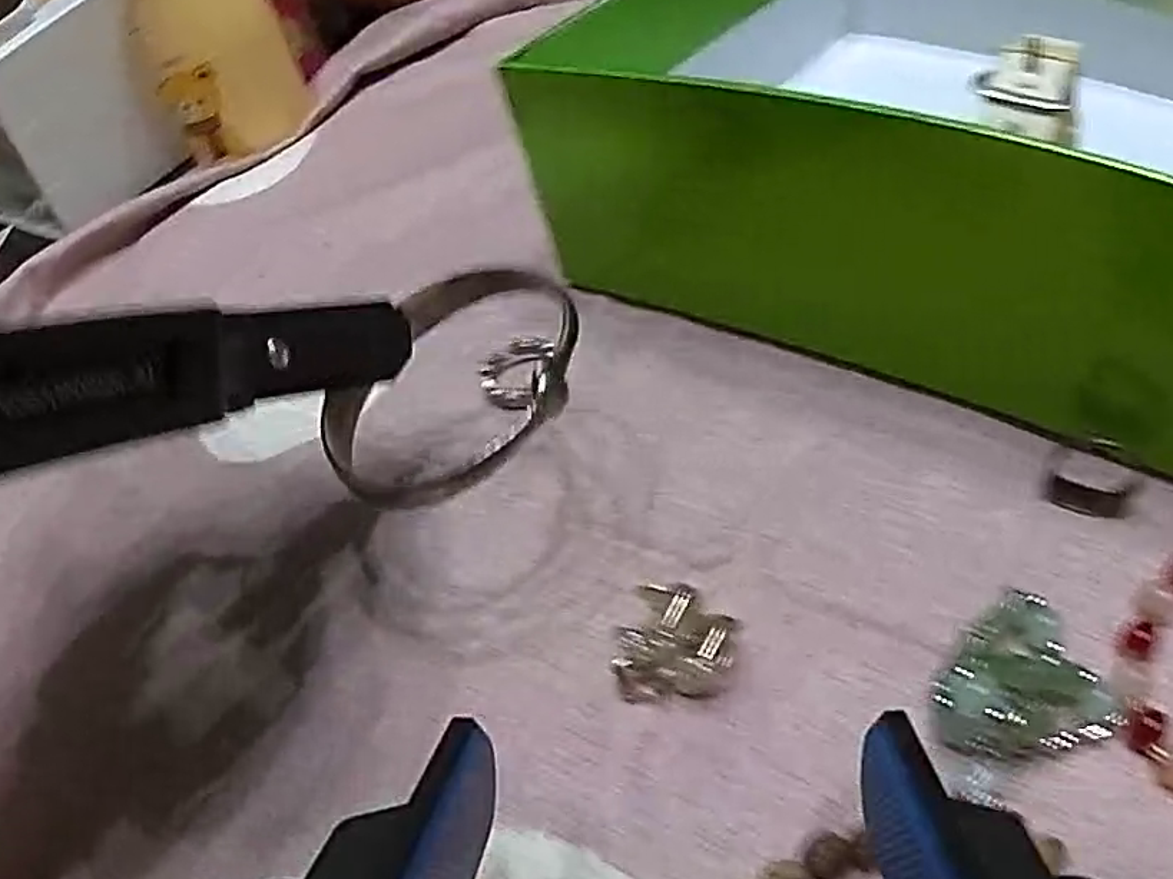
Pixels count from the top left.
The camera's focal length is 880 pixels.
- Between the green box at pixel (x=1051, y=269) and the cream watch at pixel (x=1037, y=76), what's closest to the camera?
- The green box is closer to the camera.
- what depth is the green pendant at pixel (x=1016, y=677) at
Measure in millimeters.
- The depth is 151 millimeters.
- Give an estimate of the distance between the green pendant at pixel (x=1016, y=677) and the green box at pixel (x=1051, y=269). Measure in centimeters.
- That's roughly 8 centimeters.
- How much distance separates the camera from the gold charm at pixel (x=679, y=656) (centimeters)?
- I'd estimate 17 centimeters.
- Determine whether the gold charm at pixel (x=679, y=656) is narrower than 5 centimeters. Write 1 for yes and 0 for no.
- 1
